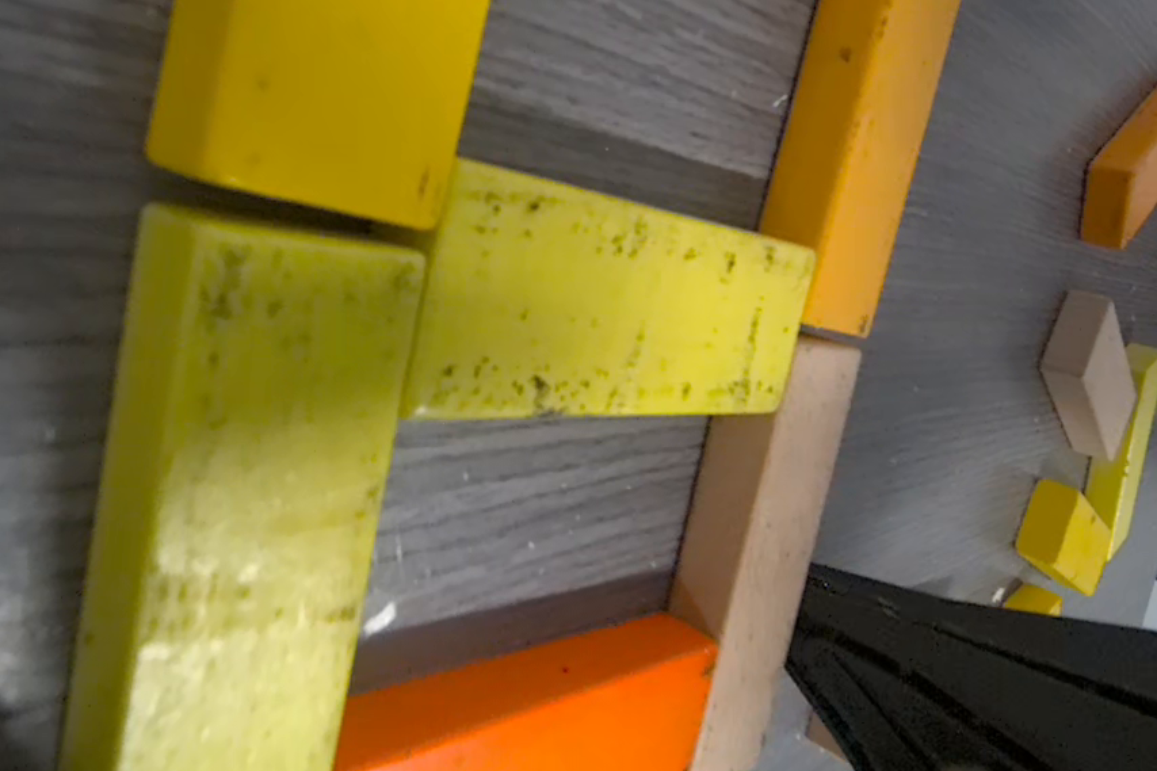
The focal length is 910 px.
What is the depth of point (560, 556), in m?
0.157
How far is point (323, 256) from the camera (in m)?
0.094
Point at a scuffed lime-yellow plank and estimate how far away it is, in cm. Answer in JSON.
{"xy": [268, 332], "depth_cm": 9.1}
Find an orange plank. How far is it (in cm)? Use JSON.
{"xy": [493, 762], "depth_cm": 13.3}
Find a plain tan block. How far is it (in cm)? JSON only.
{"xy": [764, 473], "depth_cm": 17.1}
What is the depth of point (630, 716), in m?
0.156
